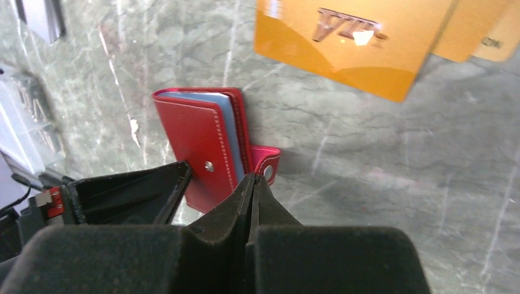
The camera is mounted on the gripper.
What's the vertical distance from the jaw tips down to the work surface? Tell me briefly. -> I'd estimate 3.7 centimeters.
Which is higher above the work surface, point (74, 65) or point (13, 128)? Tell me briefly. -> Point (13, 128) is higher.
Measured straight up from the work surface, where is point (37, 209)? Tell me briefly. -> It's 10.8 centimeters up.
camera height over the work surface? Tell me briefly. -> The camera is at 13.7 centimeters.
